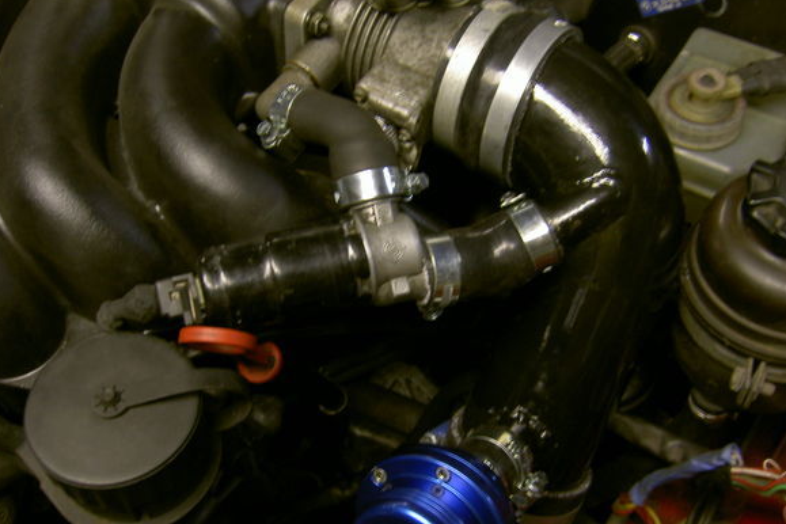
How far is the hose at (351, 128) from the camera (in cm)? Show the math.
Endpoints: (305, 89), (379, 168)
Physical span ≈ 5.1 cm
Span in pixels = √((379 − 305)² + (168 − 89)²) = 108 px
Focal length ≈ 850 px
Distance from the camera = focal length × physical span ÷ span in pixels = 850 × 5.1 ÷ 108 = 40.1 cm
